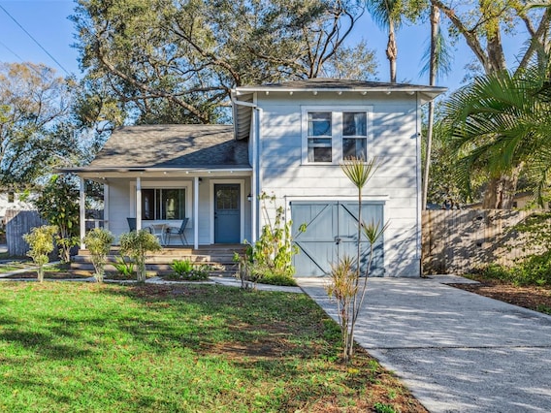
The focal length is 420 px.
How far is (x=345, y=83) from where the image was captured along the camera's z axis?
1143 centimetres

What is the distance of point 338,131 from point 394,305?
5.31m

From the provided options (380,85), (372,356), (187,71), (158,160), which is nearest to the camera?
(372,356)

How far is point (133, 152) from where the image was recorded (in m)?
13.9

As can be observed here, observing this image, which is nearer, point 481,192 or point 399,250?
point 399,250

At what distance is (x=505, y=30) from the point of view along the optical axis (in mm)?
14051

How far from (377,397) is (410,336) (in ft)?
6.92

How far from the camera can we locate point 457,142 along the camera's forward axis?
7.66 m

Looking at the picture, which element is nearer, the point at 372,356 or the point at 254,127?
the point at 372,356

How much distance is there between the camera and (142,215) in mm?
13442

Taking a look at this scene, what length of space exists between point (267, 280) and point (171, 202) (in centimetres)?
544

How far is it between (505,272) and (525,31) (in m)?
8.85

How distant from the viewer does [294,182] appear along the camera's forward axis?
11.0 meters

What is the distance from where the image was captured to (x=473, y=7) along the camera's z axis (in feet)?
44.2

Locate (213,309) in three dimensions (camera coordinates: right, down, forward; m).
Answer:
(-0.92, 1.54, 6.34)

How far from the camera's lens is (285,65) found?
66.8 ft

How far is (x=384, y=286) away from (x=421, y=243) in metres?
2.60

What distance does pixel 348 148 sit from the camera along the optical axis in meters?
11.1

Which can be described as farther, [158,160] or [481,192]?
[481,192]

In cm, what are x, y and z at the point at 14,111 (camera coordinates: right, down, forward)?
(-1651, -597, 2689)

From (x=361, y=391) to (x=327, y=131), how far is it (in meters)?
8.47

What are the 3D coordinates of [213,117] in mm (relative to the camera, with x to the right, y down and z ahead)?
(-3352, -4832, 23125)

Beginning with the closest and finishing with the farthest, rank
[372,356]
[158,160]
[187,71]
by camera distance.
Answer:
1. [372,356]
2. [158,160]
3. [187,71]
